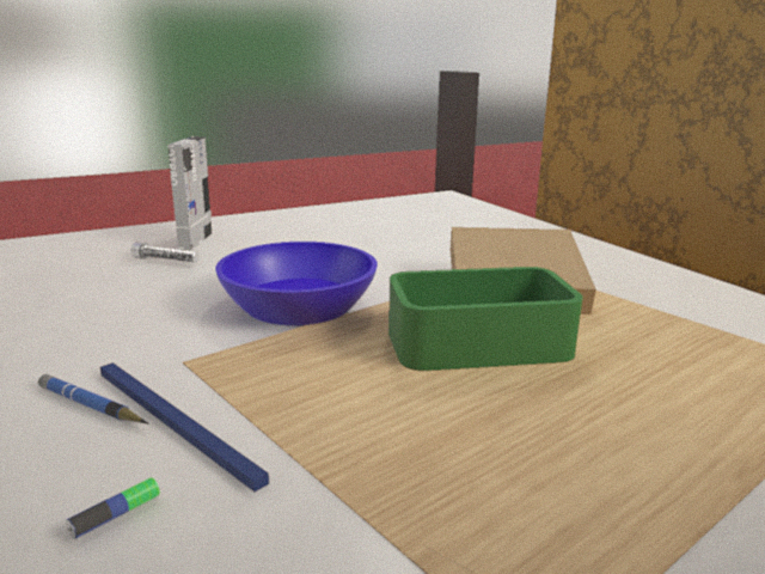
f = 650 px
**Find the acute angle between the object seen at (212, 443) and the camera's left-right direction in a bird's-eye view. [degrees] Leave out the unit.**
44

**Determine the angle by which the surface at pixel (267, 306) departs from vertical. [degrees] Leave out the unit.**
30

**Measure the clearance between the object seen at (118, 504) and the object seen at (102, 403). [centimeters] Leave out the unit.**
6.0

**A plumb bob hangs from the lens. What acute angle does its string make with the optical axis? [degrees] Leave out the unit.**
70

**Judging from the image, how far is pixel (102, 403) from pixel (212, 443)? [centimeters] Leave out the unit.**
8.9

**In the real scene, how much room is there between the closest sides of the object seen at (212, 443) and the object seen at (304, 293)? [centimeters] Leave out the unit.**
10.8

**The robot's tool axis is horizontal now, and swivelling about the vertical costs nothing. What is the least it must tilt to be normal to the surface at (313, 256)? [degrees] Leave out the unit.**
27

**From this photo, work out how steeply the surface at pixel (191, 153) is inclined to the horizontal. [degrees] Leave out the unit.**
90

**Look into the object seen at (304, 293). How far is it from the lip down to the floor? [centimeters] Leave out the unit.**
3.1

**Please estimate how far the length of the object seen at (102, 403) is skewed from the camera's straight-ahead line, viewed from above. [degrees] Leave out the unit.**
60

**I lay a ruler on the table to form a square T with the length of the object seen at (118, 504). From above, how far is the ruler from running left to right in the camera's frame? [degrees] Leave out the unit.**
42

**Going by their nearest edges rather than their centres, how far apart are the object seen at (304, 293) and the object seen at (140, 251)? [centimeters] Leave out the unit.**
9.4

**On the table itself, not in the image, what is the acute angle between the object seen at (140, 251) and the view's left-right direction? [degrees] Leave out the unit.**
20

